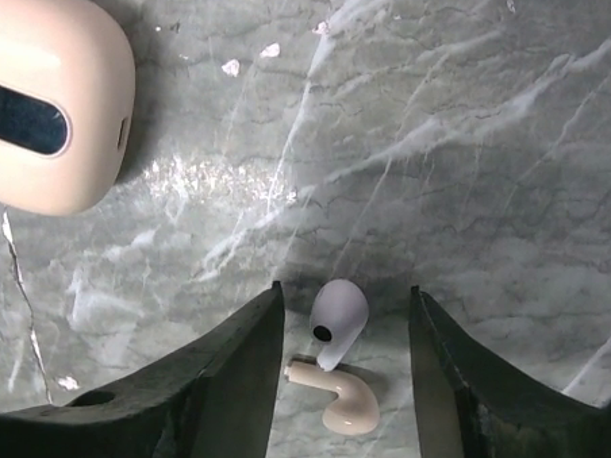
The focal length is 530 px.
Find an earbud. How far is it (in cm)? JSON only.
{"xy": [354, 414], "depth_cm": 16.2}
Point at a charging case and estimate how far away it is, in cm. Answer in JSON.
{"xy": [30, 73], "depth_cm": 11.0}
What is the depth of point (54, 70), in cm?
11.0
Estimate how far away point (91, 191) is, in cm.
12.7
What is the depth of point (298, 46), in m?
0.125
